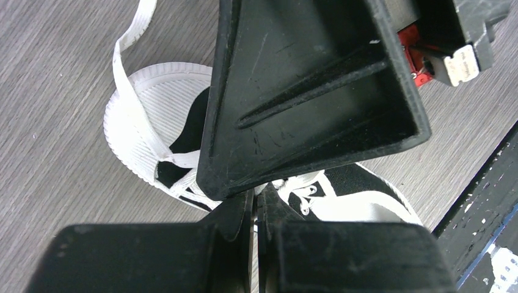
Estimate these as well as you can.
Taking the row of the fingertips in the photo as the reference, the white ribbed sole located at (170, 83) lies above it.
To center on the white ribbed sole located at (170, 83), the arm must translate left.
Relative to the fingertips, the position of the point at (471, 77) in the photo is higher.
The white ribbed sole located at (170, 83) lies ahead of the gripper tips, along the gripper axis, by 0.053 metres.
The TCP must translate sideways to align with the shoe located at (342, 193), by 0.056 metres right.
